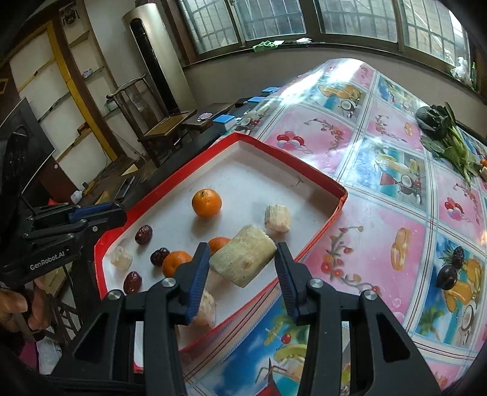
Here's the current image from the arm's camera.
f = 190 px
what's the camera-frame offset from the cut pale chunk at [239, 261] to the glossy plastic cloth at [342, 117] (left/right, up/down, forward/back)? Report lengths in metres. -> Right by 0.189 meters / up by 0.189 meters / forward by 0.184 meters
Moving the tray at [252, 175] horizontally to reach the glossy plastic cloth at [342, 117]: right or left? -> Right
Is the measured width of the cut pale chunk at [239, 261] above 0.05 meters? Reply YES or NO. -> NO
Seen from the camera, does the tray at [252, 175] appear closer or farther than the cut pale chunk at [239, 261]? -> Farther
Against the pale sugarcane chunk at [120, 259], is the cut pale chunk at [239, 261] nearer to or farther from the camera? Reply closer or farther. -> Closer
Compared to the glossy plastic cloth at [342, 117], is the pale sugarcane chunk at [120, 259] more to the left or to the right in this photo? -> Left
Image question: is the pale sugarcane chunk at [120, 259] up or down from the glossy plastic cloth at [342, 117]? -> Down
